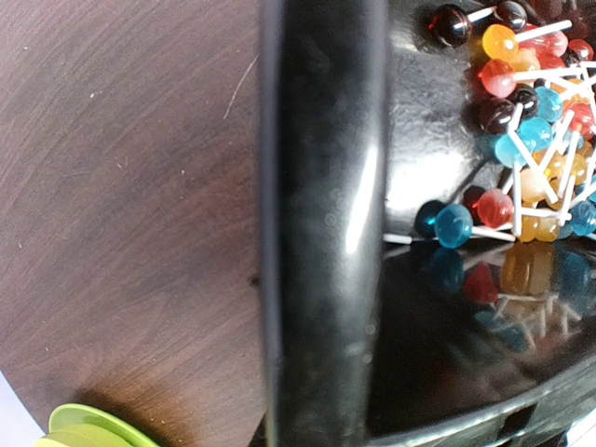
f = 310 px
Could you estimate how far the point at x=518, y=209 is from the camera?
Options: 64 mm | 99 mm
99 mm
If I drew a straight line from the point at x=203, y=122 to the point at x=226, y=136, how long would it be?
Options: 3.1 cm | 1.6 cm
1.6 cm
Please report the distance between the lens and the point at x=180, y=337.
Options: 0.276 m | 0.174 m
0.174 m
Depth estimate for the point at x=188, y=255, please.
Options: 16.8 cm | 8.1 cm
16.8 cm
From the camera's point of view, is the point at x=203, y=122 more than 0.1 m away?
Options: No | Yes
Yes
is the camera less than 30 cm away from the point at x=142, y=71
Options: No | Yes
Yes
